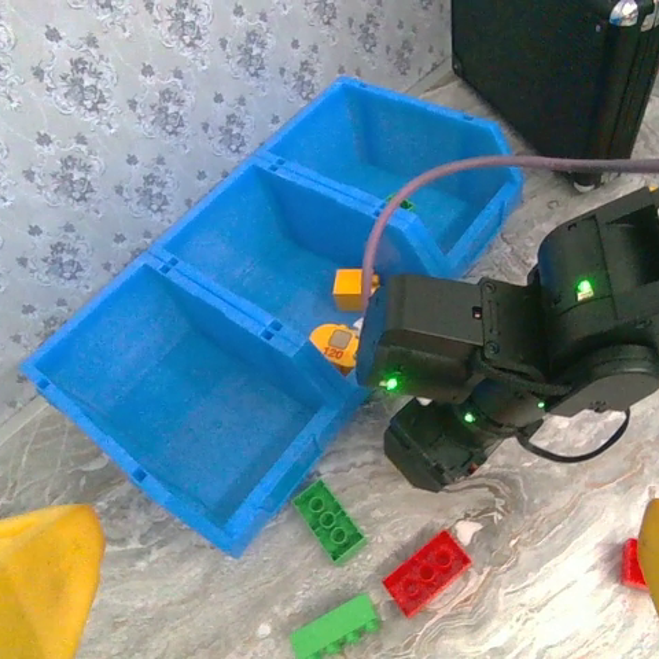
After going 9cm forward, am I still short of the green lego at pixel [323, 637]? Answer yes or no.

yes

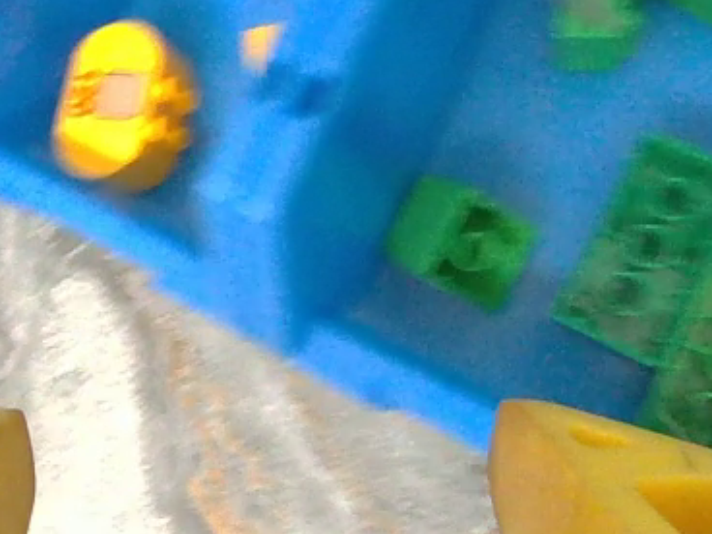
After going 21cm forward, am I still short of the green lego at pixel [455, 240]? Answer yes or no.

no

